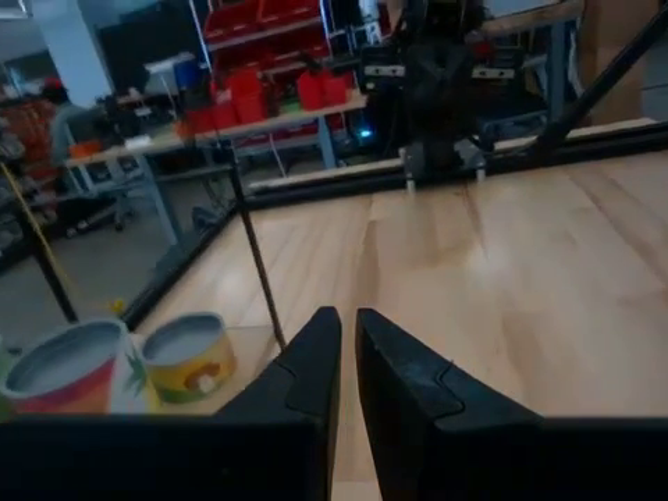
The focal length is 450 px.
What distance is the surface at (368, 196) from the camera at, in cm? 74.9 cm.
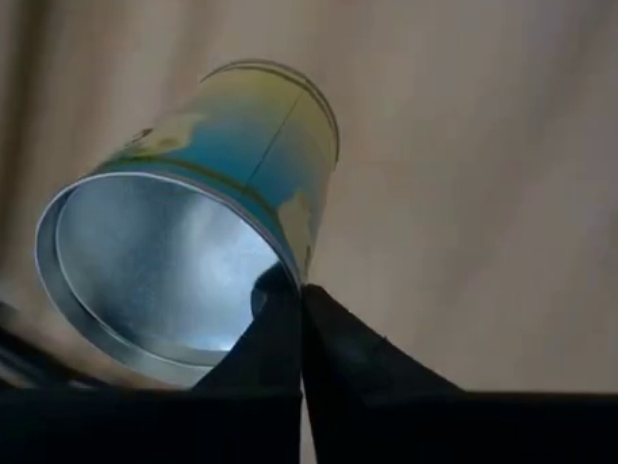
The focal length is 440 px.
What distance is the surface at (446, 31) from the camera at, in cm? 24.8 cm.
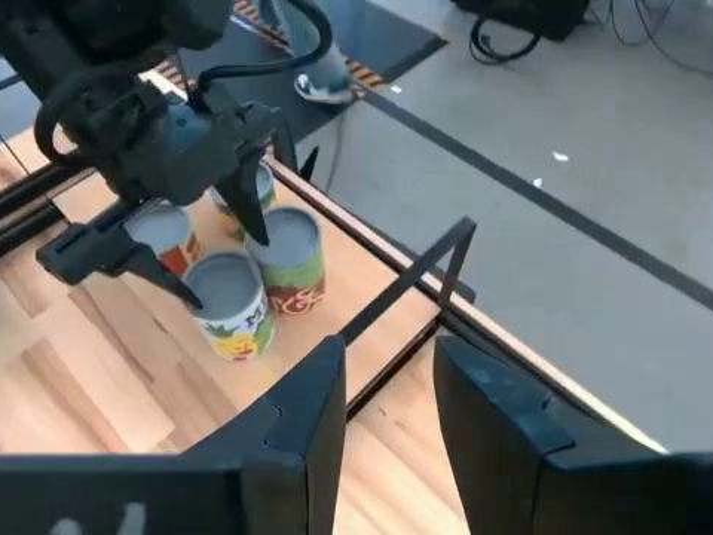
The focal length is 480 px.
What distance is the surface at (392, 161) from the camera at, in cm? 183.5 cm.
